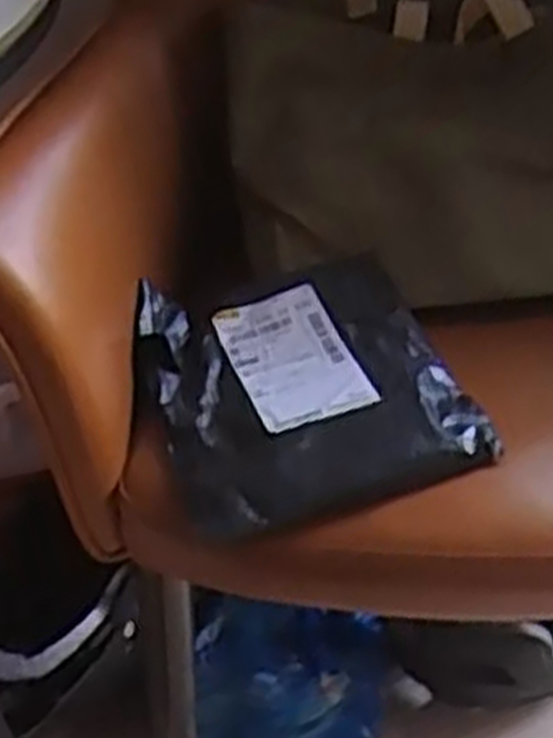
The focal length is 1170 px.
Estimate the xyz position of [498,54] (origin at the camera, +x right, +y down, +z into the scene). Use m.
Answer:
(0.167, -0.236, 0.878)

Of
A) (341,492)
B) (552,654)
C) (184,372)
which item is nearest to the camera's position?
(341,492)

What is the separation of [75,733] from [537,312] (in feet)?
1.781

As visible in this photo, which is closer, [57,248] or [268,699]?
[57,248]

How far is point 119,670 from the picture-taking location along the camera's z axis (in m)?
1.006

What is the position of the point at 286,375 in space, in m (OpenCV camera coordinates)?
(0.006, 0.004, 0.750)

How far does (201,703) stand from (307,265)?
0.424 metres

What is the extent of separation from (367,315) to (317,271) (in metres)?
0.065

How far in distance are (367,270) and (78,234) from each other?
0.202m

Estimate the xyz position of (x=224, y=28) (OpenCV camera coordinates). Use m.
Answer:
(-0.036, -0.235, 0.813)

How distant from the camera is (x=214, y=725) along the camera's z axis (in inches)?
40.61

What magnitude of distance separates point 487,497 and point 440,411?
0.208 feet

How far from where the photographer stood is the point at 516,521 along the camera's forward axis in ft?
2.211

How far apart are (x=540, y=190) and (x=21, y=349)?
40.5 centimetres

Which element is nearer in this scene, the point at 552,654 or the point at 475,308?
the point at 475,308

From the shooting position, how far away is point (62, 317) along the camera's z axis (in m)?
0.694

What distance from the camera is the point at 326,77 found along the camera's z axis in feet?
2.795

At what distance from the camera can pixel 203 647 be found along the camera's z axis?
3.376 ft

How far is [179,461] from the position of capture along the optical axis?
0.711 m

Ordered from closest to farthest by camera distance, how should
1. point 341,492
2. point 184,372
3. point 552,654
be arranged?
point 341,492 < point 184,372 < point 552,654

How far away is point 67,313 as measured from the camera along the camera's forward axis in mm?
702

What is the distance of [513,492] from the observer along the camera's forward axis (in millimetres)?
684

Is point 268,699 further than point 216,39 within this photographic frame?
Yes
